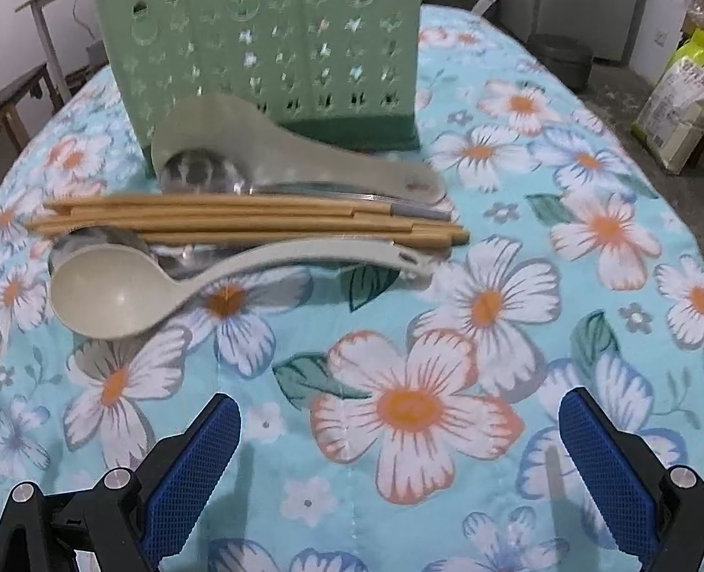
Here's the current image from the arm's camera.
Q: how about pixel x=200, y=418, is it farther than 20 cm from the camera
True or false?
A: false
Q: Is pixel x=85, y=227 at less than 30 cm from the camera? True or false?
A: true
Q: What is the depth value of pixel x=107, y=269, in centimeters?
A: 16.3
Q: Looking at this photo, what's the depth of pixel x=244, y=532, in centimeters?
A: 10.8
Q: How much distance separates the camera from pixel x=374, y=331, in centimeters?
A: 15.4
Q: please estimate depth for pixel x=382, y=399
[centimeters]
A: 13.6
